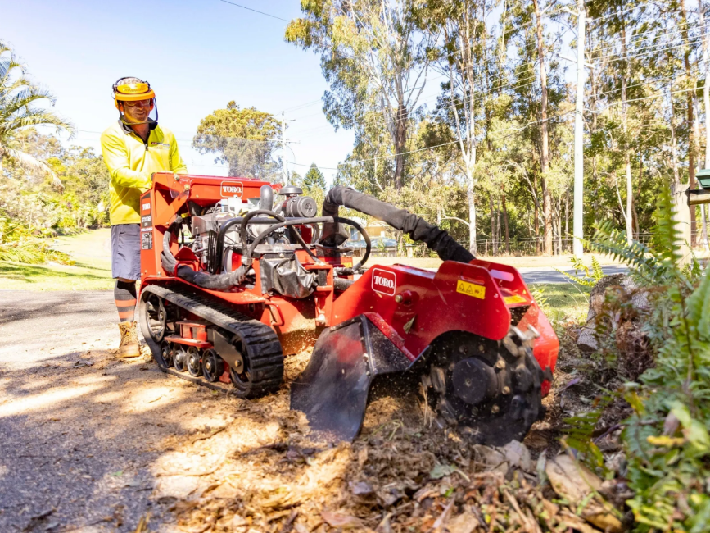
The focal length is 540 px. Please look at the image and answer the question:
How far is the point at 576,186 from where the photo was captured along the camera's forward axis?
20.1 m

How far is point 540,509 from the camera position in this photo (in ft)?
6.76

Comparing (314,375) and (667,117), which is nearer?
(314,375)

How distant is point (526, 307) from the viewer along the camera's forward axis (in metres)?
3.11

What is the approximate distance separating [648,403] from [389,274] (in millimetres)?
1786

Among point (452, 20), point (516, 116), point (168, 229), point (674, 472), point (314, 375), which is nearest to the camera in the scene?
point (674, 472)

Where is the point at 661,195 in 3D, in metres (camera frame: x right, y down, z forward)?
(1.31, -0.30, 2.30)

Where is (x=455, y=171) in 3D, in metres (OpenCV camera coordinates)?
(6.88, -6.45, 36.80)

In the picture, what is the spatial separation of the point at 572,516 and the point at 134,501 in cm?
197

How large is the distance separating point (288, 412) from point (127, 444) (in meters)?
1.02

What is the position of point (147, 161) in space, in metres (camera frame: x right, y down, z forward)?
(-2.06, -1.04, 5.39)

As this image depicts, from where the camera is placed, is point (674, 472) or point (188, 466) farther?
point (188, 466)

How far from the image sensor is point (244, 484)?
2.73 meters

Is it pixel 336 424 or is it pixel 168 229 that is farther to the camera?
pixel 168 229

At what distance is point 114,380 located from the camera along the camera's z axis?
4.76 meters

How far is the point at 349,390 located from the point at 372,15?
96.8 ft

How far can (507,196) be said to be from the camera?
42854 mm

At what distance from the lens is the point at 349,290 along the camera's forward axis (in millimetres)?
3791

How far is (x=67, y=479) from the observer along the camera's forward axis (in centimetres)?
284

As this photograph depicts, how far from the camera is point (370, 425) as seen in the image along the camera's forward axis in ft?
10.5

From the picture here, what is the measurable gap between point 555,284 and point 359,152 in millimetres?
26337

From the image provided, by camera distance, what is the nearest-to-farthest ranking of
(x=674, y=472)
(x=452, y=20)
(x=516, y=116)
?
(x=674, y=472) → (x=452, y=20) → (x=516, y=116)

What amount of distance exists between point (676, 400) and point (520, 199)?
4553 cm
